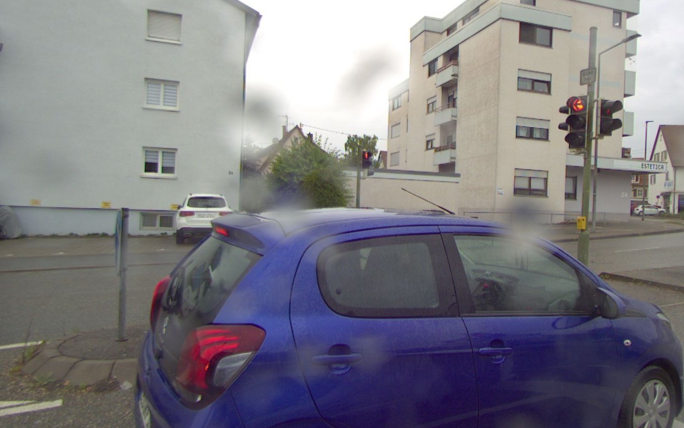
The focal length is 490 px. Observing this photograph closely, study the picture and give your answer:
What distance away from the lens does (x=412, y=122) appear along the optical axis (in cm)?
4041

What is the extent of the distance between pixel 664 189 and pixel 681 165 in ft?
12.1

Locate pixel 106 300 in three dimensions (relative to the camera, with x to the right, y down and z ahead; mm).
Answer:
(-9038, 3192, 19740)

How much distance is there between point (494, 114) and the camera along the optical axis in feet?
94.0

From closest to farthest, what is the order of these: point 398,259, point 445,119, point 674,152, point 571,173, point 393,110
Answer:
1. point 398,259
2. point 571,173
3. point 445,119
4. point 393,110
5. point 674,152

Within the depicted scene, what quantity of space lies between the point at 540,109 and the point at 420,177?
538 inches

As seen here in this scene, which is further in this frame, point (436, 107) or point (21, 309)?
point (436, 107)

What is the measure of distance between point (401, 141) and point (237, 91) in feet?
93.7

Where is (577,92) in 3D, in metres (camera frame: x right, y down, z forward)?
(3.76, -1.86, 7.59)

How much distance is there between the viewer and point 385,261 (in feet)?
10.1

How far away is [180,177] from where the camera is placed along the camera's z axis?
20.5 metres

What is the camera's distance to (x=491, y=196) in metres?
28.8

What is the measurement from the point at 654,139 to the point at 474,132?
56.2 metres

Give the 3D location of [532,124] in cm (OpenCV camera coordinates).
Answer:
(1184, -537, 2977)

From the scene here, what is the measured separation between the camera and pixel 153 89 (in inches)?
804

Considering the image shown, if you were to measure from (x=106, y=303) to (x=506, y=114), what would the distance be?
22.8 meters

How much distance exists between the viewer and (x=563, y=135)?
7580mm

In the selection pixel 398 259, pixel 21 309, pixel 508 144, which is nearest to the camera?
pixel 398 259

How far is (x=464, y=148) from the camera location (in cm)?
3200

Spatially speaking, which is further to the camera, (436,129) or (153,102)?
(436,129)

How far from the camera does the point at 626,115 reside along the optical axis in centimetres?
3346

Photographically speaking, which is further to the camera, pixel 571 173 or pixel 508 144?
pixel 571 173

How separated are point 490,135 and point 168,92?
18.1 metres
